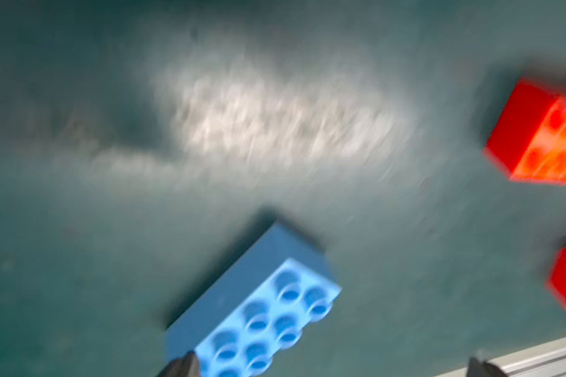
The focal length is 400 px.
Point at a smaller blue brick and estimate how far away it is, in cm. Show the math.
Location: (274, 294)
Edge pixels: (218, 278), (287, 348)
Size in pixels = √((287 - 218)² + (348 - 278)²) = 98 px
Real size ≈ 3.6 cm
Distance from the camera = focal length · real size / size in pixels = 400 · 3.6 / 98 = 14.7 cm
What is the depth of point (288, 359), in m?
0.198
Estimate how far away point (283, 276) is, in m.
0.139
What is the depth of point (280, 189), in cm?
14.2
